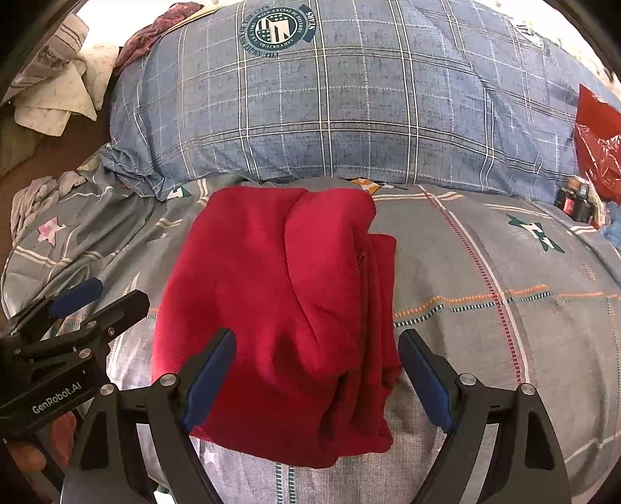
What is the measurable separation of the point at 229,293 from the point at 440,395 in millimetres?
149

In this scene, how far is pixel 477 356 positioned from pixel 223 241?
0.241 m

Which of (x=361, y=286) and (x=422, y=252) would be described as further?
(x=422, y=252)

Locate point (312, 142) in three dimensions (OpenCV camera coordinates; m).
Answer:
(-0.005, -0.218, 0.388)

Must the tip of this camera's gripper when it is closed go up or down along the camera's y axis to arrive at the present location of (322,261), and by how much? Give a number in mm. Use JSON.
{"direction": "up", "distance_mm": 38}

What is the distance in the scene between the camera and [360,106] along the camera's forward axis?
1.125 feet

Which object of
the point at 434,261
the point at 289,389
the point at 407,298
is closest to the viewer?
the point at 289,389

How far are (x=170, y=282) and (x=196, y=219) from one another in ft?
0.255

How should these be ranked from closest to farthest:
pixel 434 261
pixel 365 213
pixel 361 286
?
pixel 361 286 → pixel 365 213 → pixel 434 261

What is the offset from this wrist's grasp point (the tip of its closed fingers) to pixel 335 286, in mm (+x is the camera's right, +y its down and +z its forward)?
(11, -22, 19)

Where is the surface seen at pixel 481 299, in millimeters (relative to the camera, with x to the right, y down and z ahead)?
(163, 35, 190)

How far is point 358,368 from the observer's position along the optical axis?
0.135 meters

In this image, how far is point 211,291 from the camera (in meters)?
0.167

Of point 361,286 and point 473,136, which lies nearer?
point 361,286

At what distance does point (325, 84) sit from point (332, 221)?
0.333 m

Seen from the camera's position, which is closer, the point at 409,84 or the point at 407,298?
the point at 407,298

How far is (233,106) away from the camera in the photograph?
14.47 inches

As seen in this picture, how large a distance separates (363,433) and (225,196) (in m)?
0.246

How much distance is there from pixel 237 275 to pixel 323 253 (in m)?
0.068

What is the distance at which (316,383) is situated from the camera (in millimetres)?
127

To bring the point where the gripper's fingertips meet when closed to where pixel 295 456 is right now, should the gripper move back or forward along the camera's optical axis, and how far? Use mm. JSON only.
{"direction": "back", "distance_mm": 27}

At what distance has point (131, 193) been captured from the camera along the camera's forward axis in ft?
1.331

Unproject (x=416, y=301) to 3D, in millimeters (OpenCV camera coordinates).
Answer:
(92, 34, 202)

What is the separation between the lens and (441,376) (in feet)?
0.230

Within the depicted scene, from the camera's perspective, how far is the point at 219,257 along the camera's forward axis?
0.184 meters

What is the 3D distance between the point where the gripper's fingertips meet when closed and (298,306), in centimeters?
2.8

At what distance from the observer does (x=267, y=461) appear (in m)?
0.129
